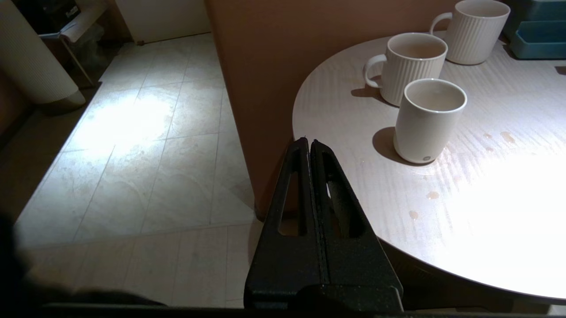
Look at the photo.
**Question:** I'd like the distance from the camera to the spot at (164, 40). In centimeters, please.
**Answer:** The camera is 252.4cm from the spot at (164, 40).

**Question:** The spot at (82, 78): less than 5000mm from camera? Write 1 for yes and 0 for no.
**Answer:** 1

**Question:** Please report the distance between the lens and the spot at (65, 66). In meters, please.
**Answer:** Depth: 2.026m.

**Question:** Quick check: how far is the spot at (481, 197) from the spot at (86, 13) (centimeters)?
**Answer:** About 271.3cm apart.

